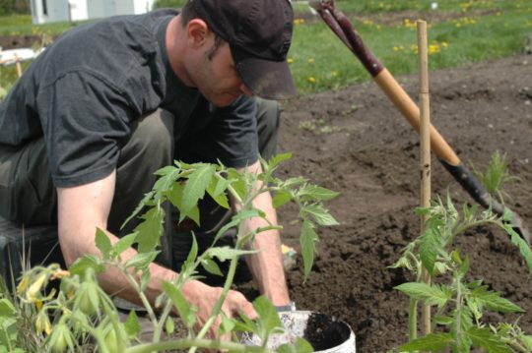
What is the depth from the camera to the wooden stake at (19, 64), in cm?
406.1
